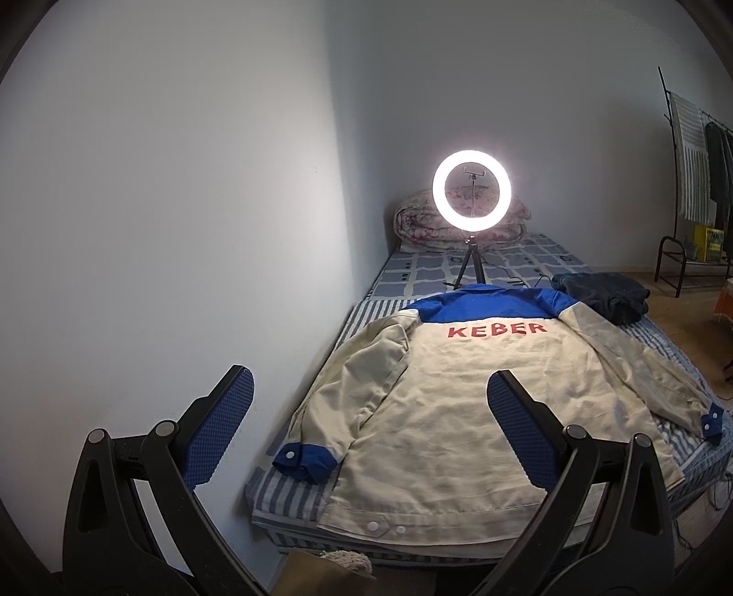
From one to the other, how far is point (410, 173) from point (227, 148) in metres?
1.59

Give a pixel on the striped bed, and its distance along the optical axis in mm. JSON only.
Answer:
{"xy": [284, 495], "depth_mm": 310}

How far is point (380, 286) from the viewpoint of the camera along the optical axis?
42.84 inches

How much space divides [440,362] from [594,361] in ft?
1.16

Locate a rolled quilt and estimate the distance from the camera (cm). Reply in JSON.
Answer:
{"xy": [412, 225], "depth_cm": 141.4}

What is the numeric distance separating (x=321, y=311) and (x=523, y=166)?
1711 millimetres

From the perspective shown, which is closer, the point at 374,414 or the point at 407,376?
the point at 374,414

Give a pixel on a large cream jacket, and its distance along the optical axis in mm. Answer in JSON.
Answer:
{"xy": [458, 404], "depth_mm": 452}

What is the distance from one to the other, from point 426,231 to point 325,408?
3.731ft

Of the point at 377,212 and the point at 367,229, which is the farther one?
the point at 377,212

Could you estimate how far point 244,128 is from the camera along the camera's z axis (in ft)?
1.26

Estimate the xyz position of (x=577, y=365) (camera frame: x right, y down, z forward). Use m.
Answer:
(0.440, 0.162, 0.450)

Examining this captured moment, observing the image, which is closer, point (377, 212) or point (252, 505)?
point (252, 505)

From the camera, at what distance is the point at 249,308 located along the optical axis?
1.410 feet

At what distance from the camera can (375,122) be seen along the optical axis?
1.36 meters

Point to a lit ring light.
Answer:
(472, 198)

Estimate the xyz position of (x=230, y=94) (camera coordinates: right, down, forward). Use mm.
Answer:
(-223, -313, 331)

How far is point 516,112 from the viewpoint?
4.687ft

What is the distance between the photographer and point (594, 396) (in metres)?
0.36

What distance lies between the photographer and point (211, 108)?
0.988 ft

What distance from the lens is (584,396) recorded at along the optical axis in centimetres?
37.0
